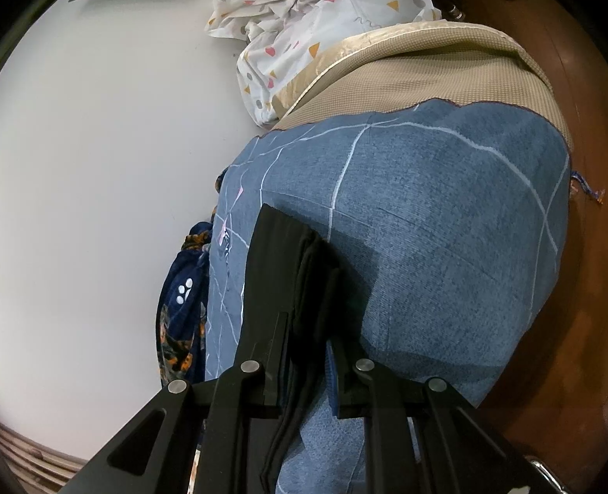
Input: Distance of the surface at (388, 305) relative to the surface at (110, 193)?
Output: roughly 76.7 centimetres
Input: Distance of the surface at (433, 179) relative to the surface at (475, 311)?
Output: roughly 5.2 centimetres
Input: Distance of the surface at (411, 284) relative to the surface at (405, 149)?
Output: roughly 5.8 centimetres
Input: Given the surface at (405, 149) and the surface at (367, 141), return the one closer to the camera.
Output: the surface at (405, 149)
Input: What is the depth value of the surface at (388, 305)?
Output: roughly 8.8 centimetres
